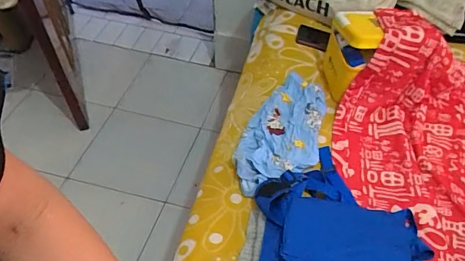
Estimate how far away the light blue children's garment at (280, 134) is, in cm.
88.0
